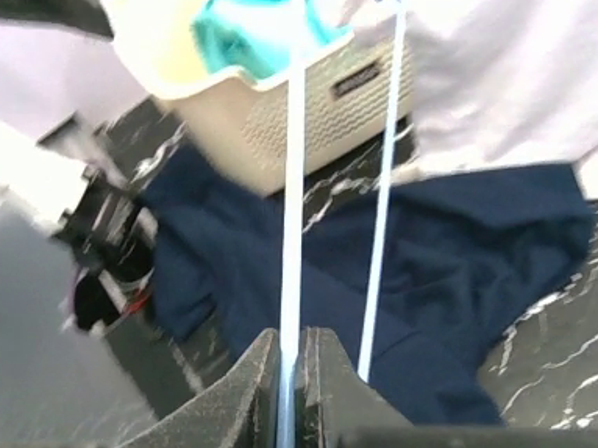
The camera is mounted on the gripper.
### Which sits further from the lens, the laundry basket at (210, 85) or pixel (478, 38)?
laundry basket at (210, 85)

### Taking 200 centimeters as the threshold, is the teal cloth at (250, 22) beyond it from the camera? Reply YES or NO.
NO

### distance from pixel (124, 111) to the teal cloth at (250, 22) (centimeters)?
34.2

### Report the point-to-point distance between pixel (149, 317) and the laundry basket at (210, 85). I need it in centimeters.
27.7

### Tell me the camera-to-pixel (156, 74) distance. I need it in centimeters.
73.8

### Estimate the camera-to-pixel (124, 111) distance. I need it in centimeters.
92.4

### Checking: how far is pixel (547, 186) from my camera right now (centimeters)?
58.5

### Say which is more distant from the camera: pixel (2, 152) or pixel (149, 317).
pixel (149, 317)

